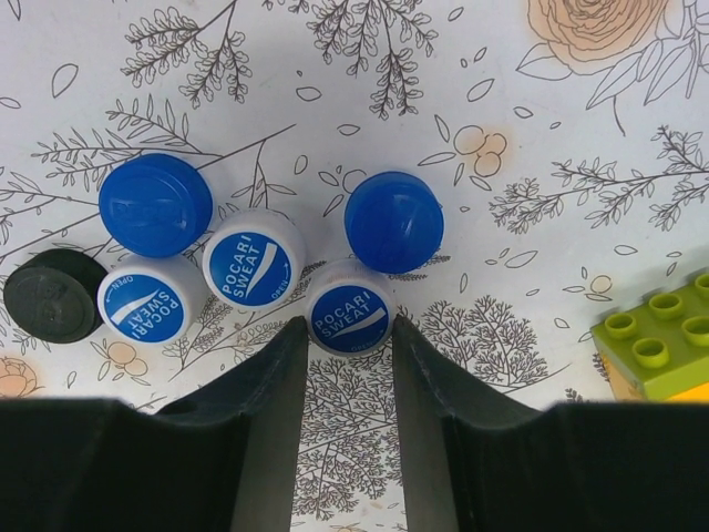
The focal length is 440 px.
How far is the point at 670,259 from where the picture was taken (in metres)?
0.151

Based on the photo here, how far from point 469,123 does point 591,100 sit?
0.037 metres

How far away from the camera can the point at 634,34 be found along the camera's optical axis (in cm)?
12.2

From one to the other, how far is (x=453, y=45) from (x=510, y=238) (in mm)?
63

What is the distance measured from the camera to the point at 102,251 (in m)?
0.143

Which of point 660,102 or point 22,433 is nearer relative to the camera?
point 22,433

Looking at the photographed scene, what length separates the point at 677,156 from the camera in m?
0.136

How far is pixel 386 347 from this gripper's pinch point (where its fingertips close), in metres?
0.020

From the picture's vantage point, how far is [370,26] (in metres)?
0.119

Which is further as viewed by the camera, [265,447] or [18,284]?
[18,284]

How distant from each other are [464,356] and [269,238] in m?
0.087

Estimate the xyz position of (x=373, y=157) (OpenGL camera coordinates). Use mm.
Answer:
(6, 35, -134)

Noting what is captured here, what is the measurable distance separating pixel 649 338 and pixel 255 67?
0.148 m

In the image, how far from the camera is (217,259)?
0.425ft

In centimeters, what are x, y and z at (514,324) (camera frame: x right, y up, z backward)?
(5.9, -2.0, -15.9)

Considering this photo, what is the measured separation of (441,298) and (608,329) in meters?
0.059

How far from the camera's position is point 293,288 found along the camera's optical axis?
0.135 m

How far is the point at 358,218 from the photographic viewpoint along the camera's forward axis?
129 mm

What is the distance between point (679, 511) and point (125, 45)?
14.7cm

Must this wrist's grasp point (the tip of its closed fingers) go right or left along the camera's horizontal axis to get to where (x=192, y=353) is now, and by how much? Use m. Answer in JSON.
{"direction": "left", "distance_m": 0.059}

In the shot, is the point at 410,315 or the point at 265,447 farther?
the point at 410,315

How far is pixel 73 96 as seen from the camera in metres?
0.124

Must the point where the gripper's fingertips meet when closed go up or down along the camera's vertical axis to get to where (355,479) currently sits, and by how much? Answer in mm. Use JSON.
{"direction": "down", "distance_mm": 72}

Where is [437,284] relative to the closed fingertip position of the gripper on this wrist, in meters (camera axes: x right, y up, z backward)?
(0.030, 0.014, -0.002)

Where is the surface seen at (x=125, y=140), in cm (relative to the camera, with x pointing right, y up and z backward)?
(-6.9, 3.9, -12.9)

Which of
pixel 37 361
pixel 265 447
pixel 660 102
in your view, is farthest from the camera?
pixel 37 361

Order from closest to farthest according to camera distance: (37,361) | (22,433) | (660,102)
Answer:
(22,433)
(660,102)
(37,361)
